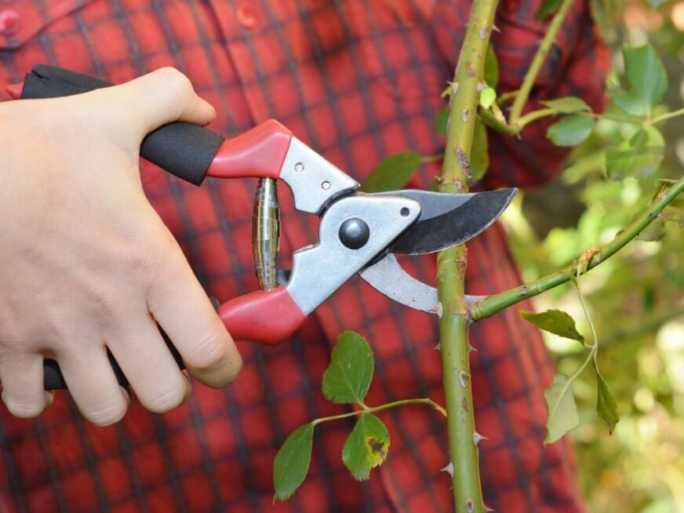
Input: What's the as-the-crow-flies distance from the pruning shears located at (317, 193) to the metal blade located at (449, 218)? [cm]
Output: 5.3
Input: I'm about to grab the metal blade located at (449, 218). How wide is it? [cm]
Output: 2.0
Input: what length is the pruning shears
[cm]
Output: 19.9
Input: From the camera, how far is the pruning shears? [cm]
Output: 49.3
